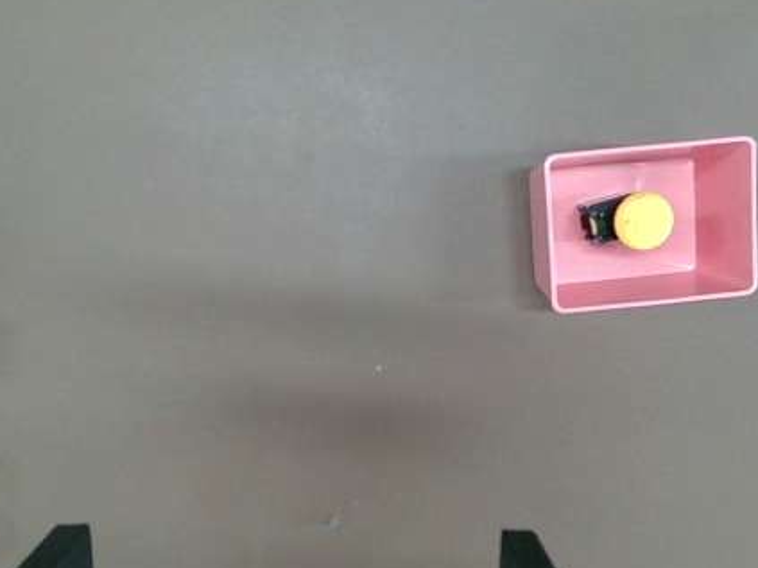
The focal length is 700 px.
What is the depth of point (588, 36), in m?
0.52
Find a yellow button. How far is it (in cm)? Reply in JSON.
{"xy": [644, 215], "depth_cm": 45.8}
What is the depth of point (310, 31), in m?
0.52
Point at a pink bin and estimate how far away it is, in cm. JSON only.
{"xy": [708, 176], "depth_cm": 51.4}
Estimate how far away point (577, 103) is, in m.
0.53
